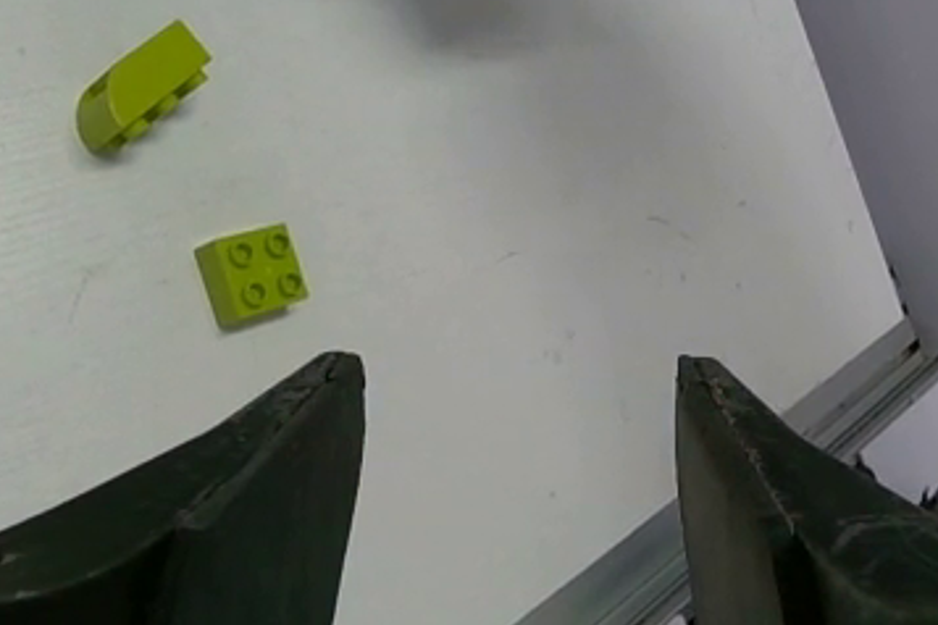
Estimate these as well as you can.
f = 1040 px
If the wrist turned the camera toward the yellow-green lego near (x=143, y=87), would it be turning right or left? left
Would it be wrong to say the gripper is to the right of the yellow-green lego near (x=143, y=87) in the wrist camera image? no
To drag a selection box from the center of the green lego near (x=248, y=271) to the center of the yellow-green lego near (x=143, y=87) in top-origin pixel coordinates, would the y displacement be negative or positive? negative
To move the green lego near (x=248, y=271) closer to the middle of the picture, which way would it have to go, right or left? right
